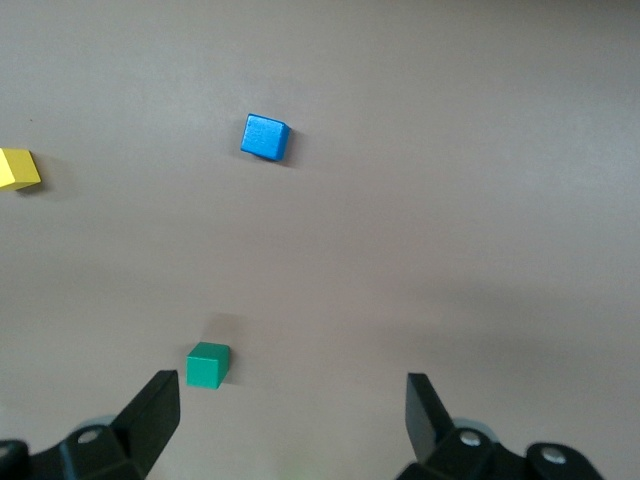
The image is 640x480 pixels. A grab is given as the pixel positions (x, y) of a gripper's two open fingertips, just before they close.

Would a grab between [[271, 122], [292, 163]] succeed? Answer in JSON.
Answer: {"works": false, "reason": "finger_hits_object"}

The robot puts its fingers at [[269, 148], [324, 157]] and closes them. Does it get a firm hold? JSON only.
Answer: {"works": false, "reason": "finger_hits_object"}

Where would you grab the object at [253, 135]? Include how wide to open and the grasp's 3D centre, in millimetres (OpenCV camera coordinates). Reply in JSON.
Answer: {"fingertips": [[241, 132], [295, 142]], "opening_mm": 77, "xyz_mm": [-75, -143, 532]}

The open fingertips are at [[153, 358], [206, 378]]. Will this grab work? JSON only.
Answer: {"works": false, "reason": "finger_hits_object"}

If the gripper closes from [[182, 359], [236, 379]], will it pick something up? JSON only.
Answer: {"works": true}

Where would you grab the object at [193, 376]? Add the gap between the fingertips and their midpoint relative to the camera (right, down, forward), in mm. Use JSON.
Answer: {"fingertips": [[194, 342], [226, 381]], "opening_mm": 79, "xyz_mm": [-174, 188, 600]}

